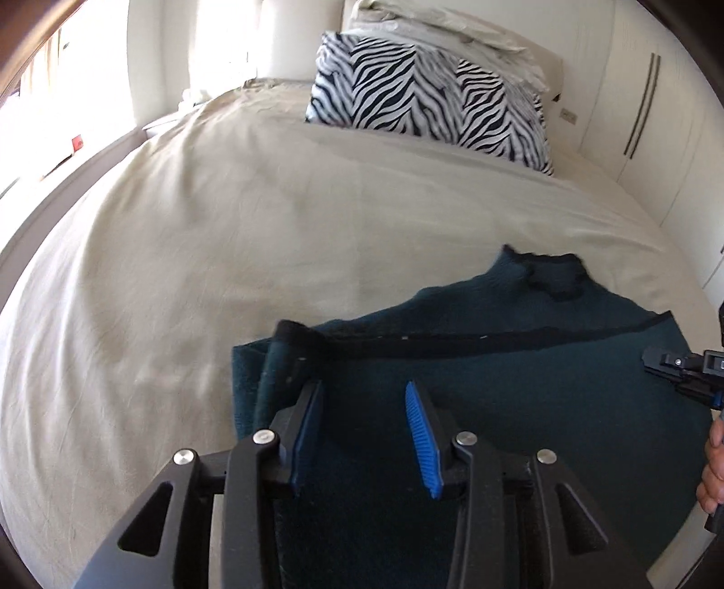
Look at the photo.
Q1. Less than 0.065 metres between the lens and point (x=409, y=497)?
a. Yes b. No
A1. b.

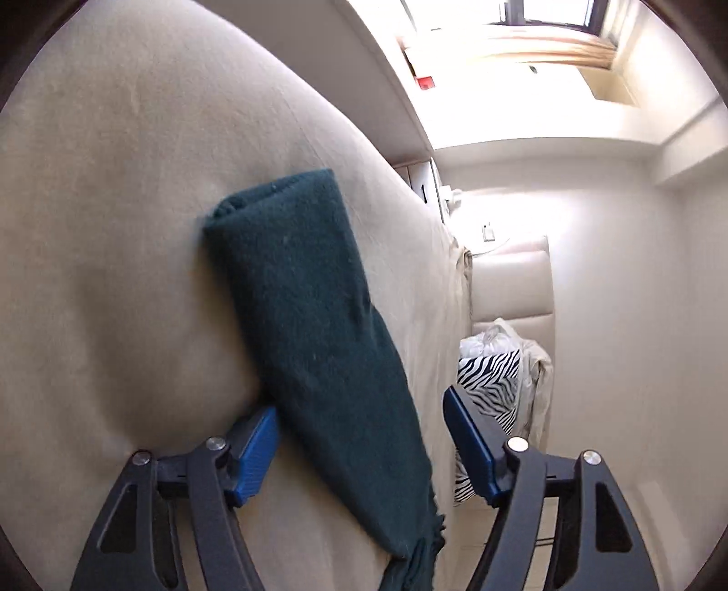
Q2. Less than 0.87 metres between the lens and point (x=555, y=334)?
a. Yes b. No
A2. b.

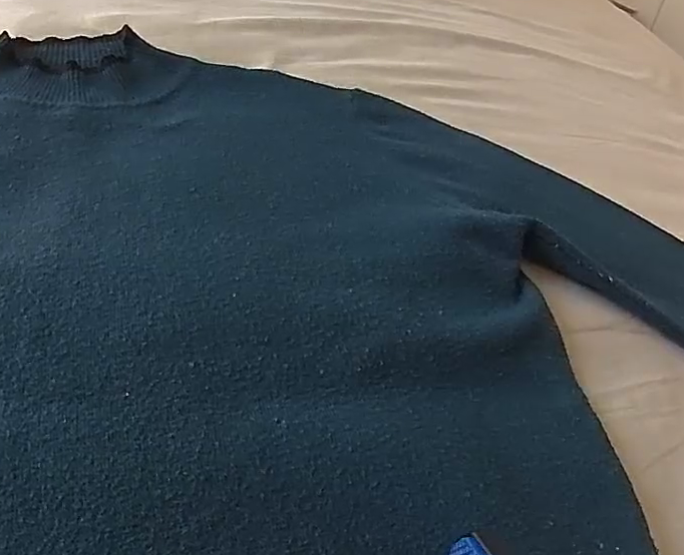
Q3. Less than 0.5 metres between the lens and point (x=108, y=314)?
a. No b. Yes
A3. b.

